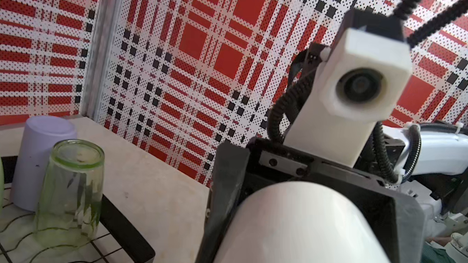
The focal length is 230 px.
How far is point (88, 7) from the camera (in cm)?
62.4
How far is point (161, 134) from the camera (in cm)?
76.6
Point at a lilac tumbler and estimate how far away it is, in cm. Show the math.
Position in the image: (46, 129)
Opposite edges: (11, 200), (58, 117)
Apparent size = sqrt((58 - 11)^2 + (200 - 117)^2) = 95 px
Real size: about 14.5 cm
Depth = focal length * real size / apparent size = 230 * 14.5 / 95 = 35.1 cm
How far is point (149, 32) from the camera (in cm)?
67.5
